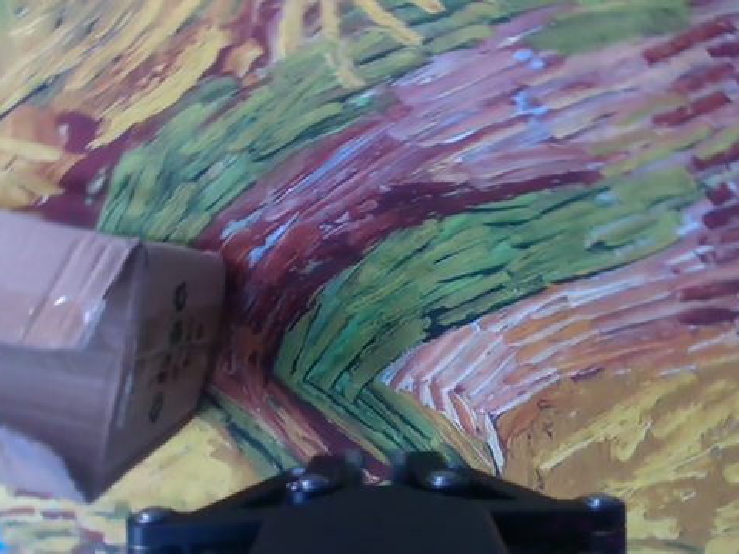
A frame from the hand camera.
> What's the z-distance of point x=424, y=317 from the camera? Use inches. Leave out the unit.
16.6
> What is the depth value of point x=487, y=277? Use inches. Leave out the unit.
16.6
> Hey, which is nearer the camera, point x=190, y=148 or point x=22, y=223?
point x=22, y=223
> please estimate depth for point x=427, y=354
Use inches. Leave out the unit.
16.6
> what depth is point x=732, y=171 at
Use inches. Leave out the unit.
16.3
